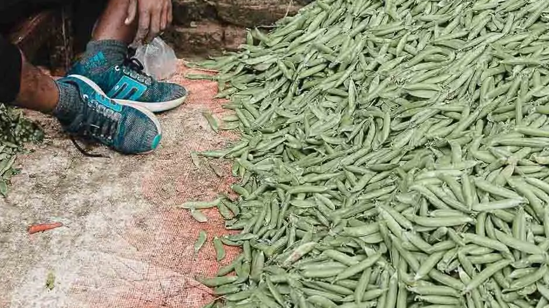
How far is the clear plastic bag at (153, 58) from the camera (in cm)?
360.9
